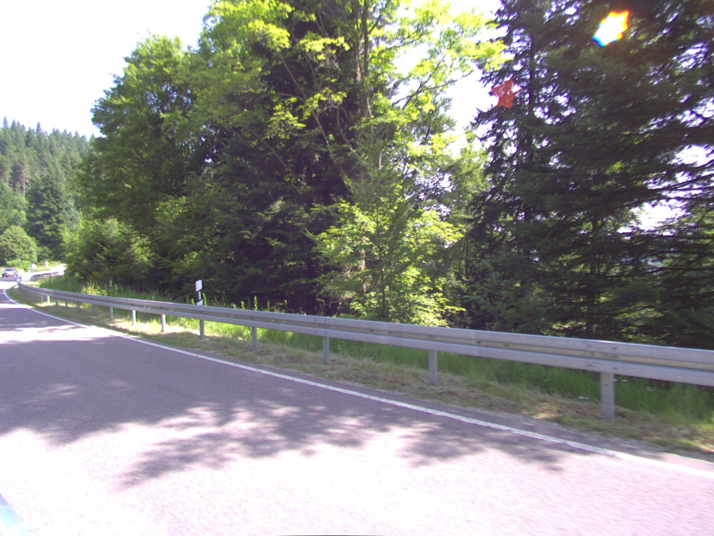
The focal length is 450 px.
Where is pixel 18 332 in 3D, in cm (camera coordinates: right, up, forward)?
(-897, -167, 1134)

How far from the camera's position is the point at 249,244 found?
55.6 ft

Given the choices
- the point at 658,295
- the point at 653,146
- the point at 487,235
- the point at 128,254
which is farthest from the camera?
the point at 128,254

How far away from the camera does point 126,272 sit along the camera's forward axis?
3775 cm

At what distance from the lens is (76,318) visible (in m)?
15.0

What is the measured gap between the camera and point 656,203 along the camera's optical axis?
8.19 meters

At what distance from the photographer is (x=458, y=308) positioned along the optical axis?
1629cm

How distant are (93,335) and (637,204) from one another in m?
12.2

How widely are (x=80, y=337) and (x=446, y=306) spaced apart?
11429mm

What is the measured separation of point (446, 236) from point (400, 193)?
795cm

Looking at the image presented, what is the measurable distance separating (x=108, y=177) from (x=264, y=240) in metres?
23.1

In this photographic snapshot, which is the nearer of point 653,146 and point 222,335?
point 653,146

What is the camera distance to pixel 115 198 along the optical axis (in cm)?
3268

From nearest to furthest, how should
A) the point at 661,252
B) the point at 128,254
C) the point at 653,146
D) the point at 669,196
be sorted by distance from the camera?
the point at 653,146 → the point at 669,196 → the point at 661,252 → the point at 128,254

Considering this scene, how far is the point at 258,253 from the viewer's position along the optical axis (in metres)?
18.8

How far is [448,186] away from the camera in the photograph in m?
37.1

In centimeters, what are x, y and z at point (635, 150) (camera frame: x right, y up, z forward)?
(540, 222, 898)

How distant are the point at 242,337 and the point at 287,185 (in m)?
7.09

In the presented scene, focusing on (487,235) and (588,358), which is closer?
(588,358)

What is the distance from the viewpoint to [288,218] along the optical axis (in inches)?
624

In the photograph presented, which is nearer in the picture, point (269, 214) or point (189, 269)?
point (269, 214)

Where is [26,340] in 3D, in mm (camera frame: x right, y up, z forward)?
(-7709, -1634, 9977)

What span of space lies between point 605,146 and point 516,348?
20759 mm
